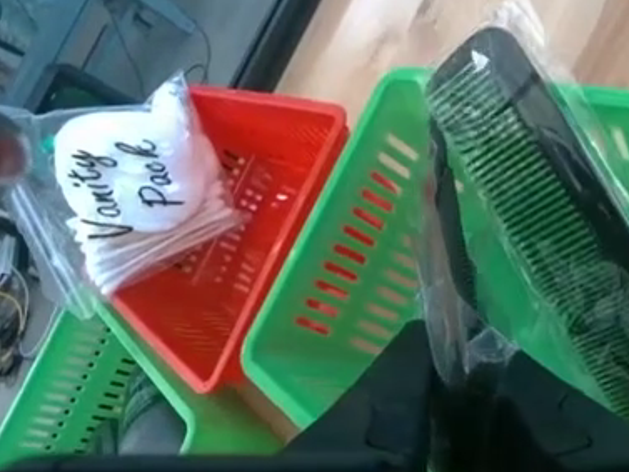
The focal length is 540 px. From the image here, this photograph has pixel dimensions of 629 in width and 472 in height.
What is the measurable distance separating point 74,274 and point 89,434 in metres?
0.110

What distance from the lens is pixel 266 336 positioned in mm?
183

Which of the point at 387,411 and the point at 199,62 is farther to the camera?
the point at 199,62

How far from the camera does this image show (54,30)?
2755mm

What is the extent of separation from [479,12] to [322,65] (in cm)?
10.7

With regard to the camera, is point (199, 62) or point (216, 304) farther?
point (199, 62)

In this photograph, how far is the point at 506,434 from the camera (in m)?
0.069

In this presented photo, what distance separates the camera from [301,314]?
7.41 inches

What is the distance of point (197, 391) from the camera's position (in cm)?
19.3

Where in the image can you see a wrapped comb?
(564,257)

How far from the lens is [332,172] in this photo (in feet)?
0.609

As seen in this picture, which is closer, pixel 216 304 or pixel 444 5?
pixel 444 5

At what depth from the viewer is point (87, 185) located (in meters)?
0.263

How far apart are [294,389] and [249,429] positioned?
6.5 centimetres

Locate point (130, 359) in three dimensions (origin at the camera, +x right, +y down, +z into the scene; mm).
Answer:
(-102, 70, 324)

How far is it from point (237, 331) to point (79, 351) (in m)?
0.161

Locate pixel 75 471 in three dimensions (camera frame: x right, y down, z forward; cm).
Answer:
(-1.5, 1.5, 3.6)

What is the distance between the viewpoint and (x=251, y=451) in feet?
0.693
